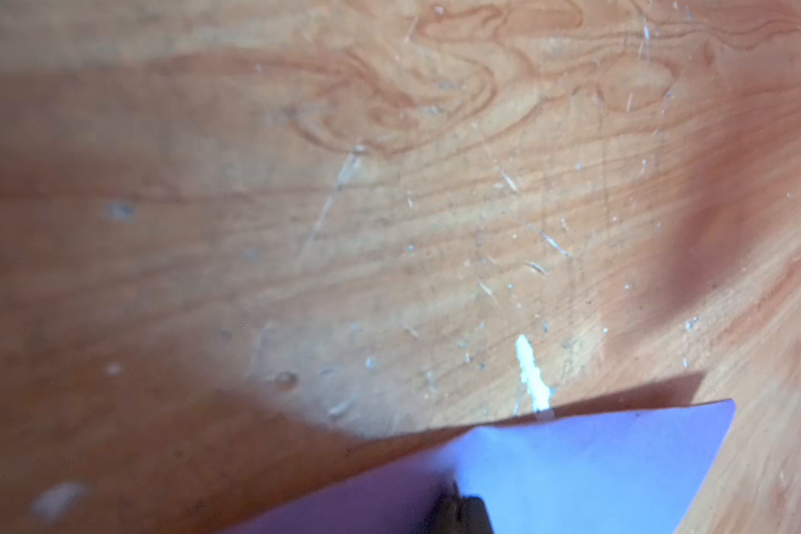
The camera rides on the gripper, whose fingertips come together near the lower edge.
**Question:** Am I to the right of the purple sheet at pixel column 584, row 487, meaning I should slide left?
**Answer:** No.

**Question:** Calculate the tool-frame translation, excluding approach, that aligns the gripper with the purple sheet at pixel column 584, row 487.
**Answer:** Right by 3.9 cm, then down by 2.5 cm.

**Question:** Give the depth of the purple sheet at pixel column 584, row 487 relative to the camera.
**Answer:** 13.2 cm.

